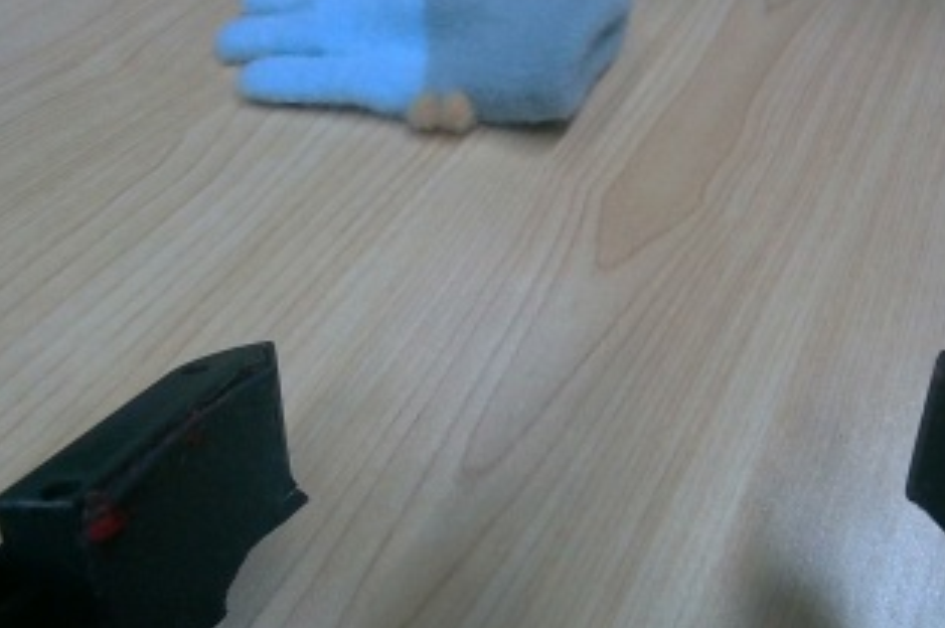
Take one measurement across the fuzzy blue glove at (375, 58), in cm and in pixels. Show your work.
True size: about 12.5 cm
Endpoints: (221, 58), (611, 58)
Size in the image = 611 - 221 = 390 px
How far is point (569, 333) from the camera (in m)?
0.14
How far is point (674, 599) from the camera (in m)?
0.11
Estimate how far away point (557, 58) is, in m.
0.17
